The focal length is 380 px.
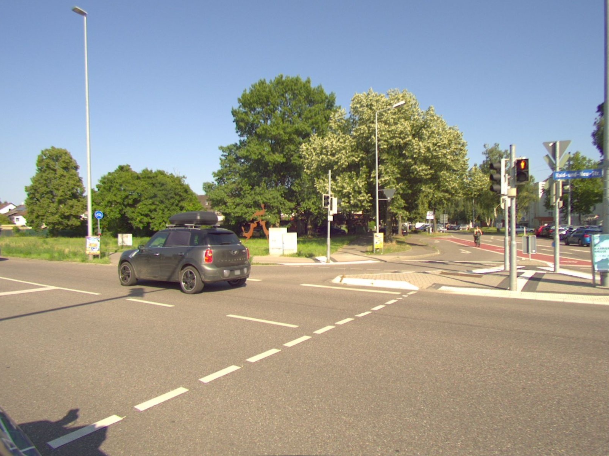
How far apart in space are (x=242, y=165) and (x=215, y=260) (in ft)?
141

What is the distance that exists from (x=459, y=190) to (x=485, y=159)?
168 ft

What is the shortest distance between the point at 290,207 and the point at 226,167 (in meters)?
10.8

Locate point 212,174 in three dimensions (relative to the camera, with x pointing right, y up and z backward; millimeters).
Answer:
(-12281, 6932, -50378)

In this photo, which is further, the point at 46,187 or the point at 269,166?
the point at 46,187

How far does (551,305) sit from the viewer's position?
7458 millimetres

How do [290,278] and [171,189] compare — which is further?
[171,189]

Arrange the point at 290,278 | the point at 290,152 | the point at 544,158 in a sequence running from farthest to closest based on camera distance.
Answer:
1. the point at 290,152
2. the point at 544,158
3. the point at 290,278

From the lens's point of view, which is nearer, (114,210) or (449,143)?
(449,143)

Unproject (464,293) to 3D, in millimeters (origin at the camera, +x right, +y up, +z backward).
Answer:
(3777, -1497, -9052)

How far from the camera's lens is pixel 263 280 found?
28.2 ft

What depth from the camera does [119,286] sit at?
10294mm

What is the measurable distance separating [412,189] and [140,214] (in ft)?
127

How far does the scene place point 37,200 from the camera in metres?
63.1

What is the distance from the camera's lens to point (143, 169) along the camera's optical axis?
57.5 m

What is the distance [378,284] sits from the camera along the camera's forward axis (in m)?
10.3

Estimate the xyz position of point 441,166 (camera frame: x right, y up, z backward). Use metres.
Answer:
(9.07, 4.00, -25.37)

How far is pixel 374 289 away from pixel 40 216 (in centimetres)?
6711

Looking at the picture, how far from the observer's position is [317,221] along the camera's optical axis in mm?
55511

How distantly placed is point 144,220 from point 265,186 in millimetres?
19751

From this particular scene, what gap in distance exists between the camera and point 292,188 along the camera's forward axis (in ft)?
151

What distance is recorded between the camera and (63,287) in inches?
396

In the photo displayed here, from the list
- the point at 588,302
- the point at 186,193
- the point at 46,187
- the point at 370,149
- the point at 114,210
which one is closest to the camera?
the point at 588,302
